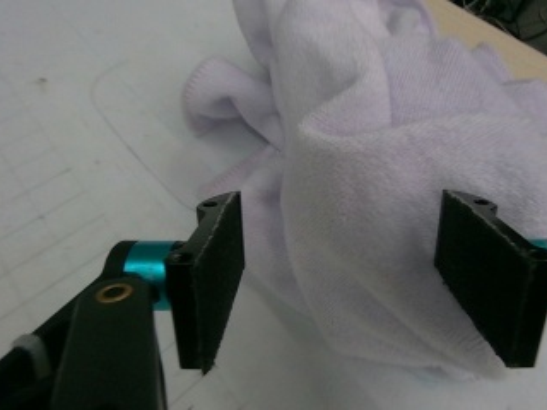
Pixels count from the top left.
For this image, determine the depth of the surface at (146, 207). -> about 198 millimetres
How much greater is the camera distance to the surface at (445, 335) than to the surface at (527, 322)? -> about 41 millimetres
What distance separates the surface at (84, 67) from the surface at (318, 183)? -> about 212 millimetres
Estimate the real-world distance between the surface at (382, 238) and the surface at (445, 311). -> about 28 millimetres
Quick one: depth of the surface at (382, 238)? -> about 116 millimetres
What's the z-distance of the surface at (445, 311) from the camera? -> about 103 millimetres
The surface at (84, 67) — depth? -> about 257 millimetres
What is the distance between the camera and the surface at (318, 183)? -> about 123 millimetres
